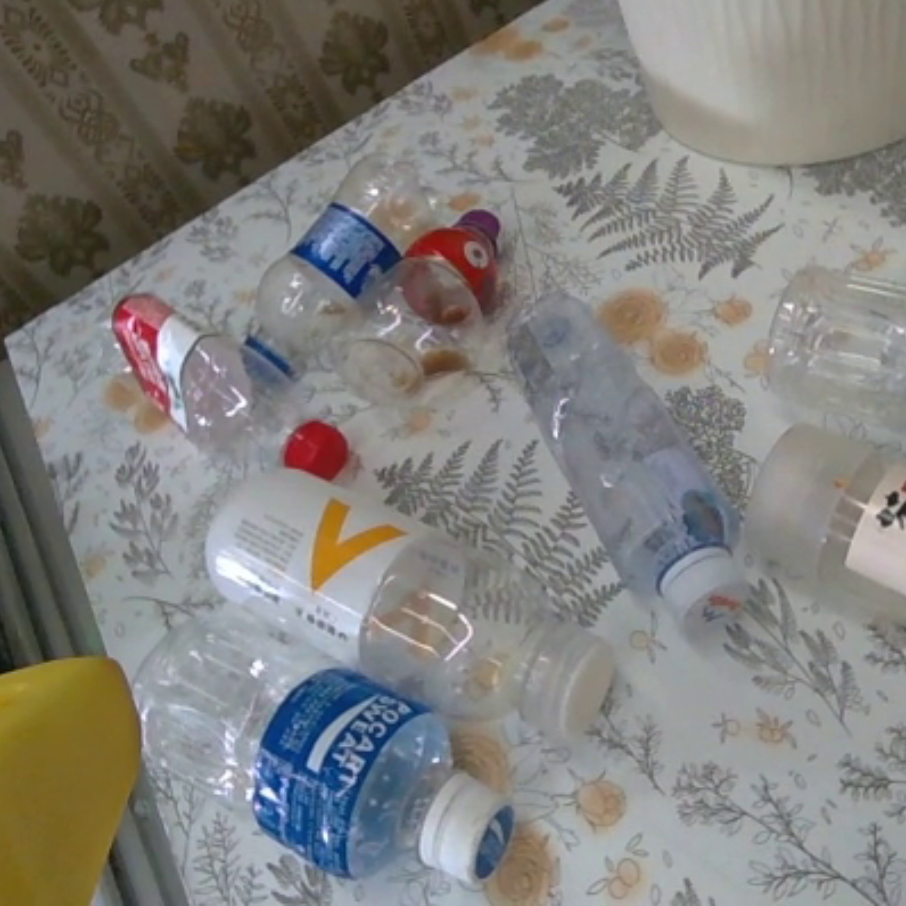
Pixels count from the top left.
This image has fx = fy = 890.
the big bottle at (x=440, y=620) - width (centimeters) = 5.9
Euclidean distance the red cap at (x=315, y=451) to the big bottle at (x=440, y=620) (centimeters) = 14.8
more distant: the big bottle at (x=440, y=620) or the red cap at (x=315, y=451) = red cap
